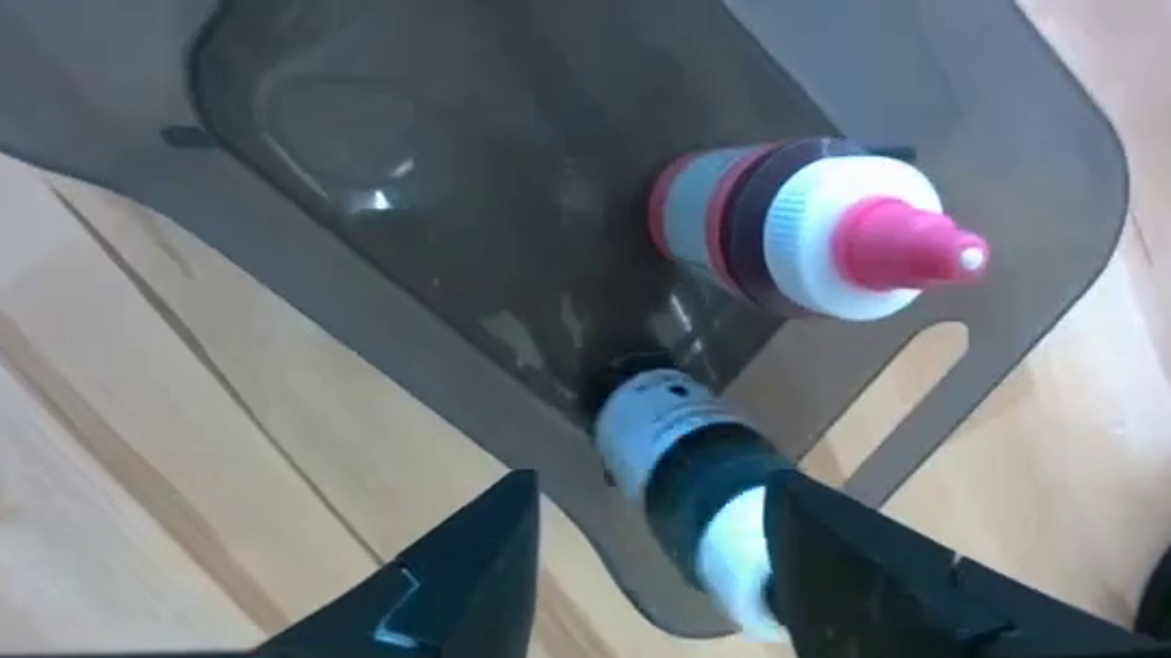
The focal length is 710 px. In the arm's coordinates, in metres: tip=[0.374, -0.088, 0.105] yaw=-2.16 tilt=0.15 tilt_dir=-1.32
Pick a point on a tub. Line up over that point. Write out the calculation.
Tub: at (452, 196)
Spot straight below the gripper: (616, 399)
Error right in the picture: about -0.041 m
Error up in the picture: about 0.049 m
Picture right, in the arm's axes = (cos(yaw), sin(yaw)) = (cos(-2.16), sin(-2.16)) = (-0.556, -0.831)
Picture up, in the arm's axes = (-sin(yaw), cos(yaw)) = (0.831, -0.556)
Move = error right * picture right + error up * picture up = -0.041 * (-0.556, -0.831) + 0.049 * (0.831, -0.556) = (0.064, 0.007) m
Goal = tip + move = (0.374, -0.088) + (0.064, 0.007) = (0.438, -0.081) m
Distance to move = sqrt(0.064^2 + 0.007^2) = 0.064 m
Lined up before moving (within 0.02 m)? 0.064 >= 0.02, so no
